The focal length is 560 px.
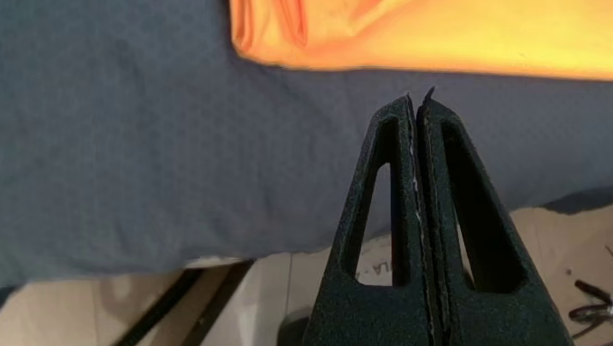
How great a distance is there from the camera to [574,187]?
467mm

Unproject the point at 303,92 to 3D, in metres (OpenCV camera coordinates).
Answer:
(-0.001, -0.045, 0.313)

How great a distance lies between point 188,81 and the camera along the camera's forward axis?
11.31 inches

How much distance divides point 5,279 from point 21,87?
11.8 cm

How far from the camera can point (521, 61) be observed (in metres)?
0.35

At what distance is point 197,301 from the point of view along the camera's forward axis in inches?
34.30

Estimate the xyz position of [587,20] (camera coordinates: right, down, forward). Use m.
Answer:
(0.200, -0.108, 0.373)

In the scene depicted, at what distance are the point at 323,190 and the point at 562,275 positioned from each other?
0.92m

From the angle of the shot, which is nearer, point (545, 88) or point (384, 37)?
point (384, 37)

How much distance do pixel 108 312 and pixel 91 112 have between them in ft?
2.04

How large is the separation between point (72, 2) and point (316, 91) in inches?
5.07

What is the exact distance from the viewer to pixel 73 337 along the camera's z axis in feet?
2.66

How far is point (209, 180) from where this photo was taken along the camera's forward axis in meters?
0.31

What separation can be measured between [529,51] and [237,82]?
7.66 inches

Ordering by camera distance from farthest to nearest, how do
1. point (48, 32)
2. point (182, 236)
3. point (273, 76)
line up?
1. point (182, 236)
2. point (273, 76)
3. point (48, 32)

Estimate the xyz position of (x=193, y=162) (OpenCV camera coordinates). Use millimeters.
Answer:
(-58, -6, 301)

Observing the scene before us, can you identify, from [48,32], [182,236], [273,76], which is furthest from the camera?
[182,236]

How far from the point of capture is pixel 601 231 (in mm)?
1142

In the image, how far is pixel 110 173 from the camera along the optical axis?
28.8cm

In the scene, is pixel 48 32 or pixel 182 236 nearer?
pixel 48 32

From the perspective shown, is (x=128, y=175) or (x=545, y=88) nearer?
(x=128, y=175)

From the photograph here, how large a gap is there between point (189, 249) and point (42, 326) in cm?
53.1

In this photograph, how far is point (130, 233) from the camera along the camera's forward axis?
32.2 centimetres
